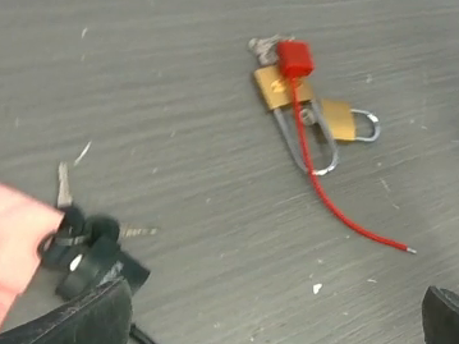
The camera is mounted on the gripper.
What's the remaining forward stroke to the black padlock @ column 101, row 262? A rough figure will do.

14 cm

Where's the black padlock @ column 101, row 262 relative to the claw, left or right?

left

